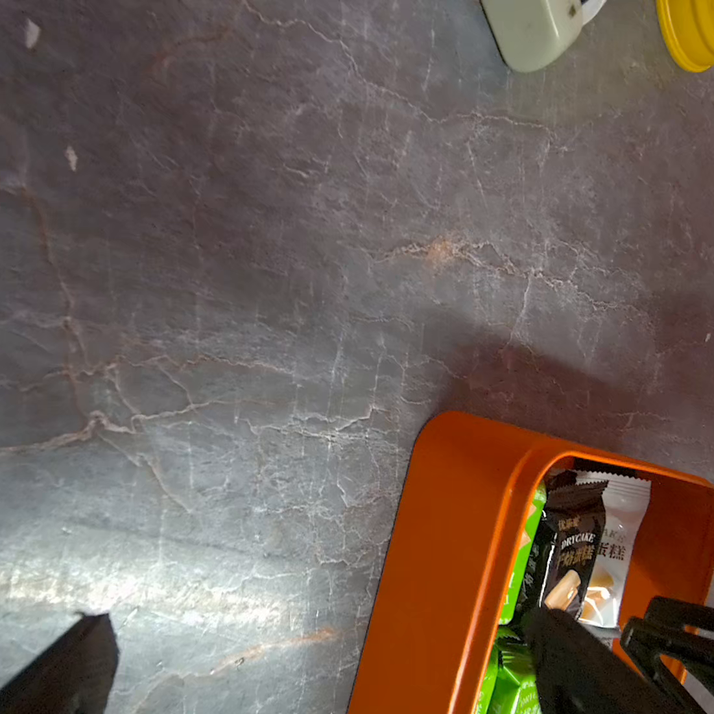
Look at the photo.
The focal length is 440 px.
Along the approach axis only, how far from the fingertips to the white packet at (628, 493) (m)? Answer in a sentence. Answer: Measured along the approach axis, the fingertips are short of the white packet at (628, 493) by 0.135 m.
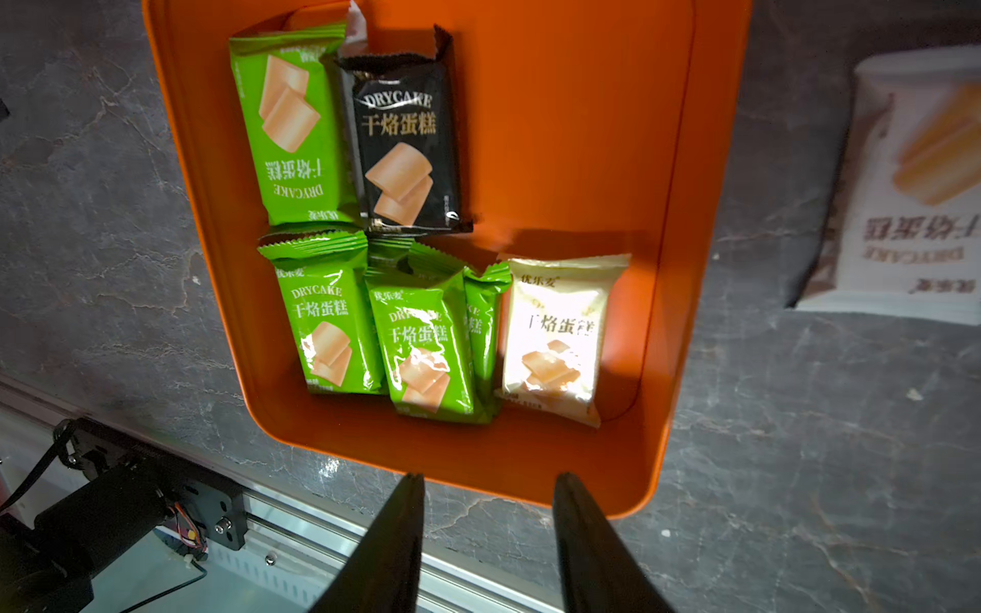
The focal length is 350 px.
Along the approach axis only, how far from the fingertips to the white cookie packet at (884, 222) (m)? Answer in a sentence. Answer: Measured along the approach axis, the fingertips are short of the white cookie packet at (884, 222) by 0.055 m.
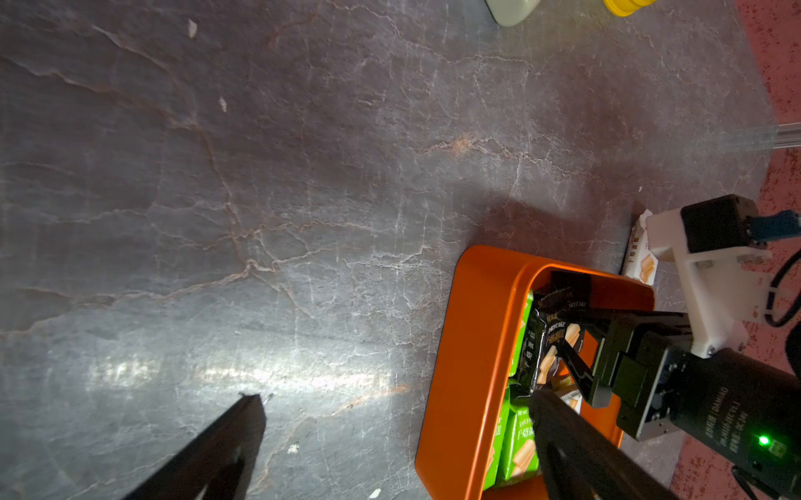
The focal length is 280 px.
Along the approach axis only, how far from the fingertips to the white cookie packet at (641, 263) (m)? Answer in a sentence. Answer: Measured along the approach axis, the fingertips are short of the white cookie packet at (641, 263) by 0.221 m.
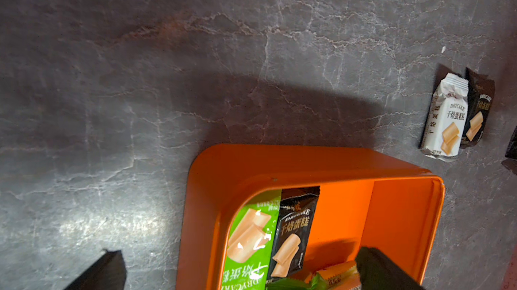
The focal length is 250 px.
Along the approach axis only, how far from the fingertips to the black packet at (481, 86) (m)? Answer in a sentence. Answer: Measured along the approach axis, the fingertips are short of the black packet at (481, 86) by 0.206 m.
